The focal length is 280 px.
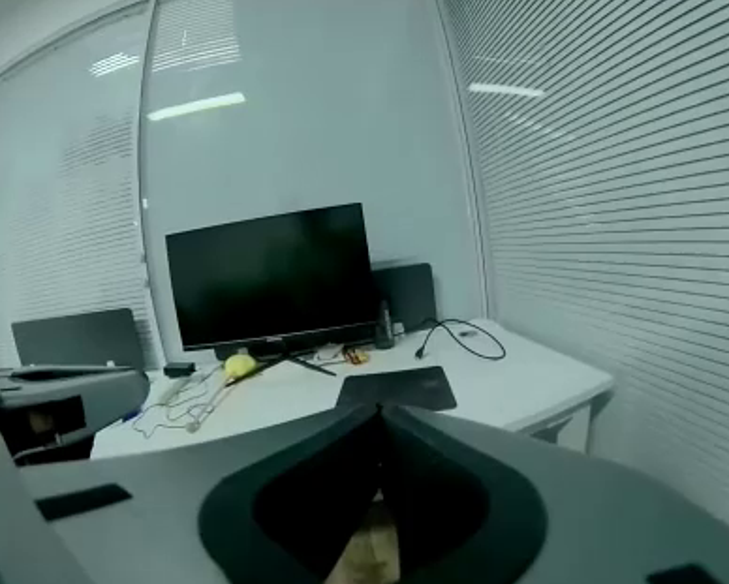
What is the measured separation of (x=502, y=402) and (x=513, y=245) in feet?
1.80

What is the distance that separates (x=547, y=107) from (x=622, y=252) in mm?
421

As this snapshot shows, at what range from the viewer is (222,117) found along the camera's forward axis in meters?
0.87

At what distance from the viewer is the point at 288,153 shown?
915 millimetres

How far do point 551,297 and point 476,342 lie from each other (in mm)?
264

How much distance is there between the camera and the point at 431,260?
1.02m

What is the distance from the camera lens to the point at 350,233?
78.0 centimetres

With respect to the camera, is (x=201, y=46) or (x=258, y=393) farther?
(x=201, y=46)

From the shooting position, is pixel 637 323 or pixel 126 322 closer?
pixel 637 323

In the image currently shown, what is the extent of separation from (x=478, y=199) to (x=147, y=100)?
135.4cm

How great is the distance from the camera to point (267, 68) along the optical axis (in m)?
0.86

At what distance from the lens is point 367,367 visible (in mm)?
792

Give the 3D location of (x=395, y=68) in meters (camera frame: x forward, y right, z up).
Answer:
(0.904, 0.108, 0.863)

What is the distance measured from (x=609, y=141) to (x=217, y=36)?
4.493 ft

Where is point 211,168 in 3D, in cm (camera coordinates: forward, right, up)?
(89.2, -55.0, 43.1)

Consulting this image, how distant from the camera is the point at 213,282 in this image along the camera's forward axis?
2.557 feet

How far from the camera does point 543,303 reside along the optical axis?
756mm

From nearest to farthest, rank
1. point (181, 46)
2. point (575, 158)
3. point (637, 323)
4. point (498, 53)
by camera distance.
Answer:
point (637, 323)
point (575, 158)
point (498, 53)
point (181, 46)

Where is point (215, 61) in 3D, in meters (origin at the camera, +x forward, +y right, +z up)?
(0.829, -0.593, 0.872)

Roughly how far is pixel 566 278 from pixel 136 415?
1183mm

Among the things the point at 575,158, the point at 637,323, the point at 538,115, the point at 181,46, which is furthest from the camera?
the point at 181,46

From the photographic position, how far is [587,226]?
1.799 ft
